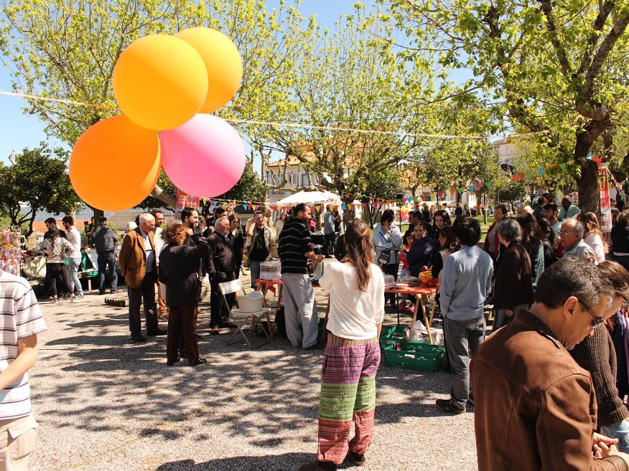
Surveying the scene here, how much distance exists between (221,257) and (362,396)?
4296mm

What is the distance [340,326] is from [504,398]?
6.28ft

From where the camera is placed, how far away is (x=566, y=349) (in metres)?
1.61

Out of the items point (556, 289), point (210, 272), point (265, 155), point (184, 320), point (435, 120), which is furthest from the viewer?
point (265, 155)

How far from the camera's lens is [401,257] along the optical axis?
384 inches

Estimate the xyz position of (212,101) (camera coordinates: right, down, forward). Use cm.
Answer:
(-64, -84, 312)

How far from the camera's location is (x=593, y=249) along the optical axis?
5355 millimetres

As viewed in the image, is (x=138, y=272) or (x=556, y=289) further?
(x=138, y=272)

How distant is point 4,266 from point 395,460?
9025mm

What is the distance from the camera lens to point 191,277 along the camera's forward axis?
18.7 feet

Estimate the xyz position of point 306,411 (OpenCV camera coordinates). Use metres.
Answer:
(-0.07, 1.60, 4.52)

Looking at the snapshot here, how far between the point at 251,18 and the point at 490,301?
39.0 feet

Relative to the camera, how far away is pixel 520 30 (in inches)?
291

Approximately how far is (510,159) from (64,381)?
5753 cm

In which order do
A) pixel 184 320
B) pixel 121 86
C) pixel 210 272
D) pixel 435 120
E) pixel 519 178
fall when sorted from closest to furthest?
pixel 121 86
pixel 184 320
pixel 210 272
pixel 519 178
pixel 435 120

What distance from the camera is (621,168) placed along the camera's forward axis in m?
19.1

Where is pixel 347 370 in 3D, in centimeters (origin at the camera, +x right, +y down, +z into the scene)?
(22, 91, 331)

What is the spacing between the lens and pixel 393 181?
44.3 m

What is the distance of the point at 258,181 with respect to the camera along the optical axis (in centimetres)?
3668

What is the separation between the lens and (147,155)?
2.80m

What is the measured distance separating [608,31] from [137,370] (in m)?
10.3

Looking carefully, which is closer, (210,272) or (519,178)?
(210,272)

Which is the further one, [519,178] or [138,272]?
[519,178]
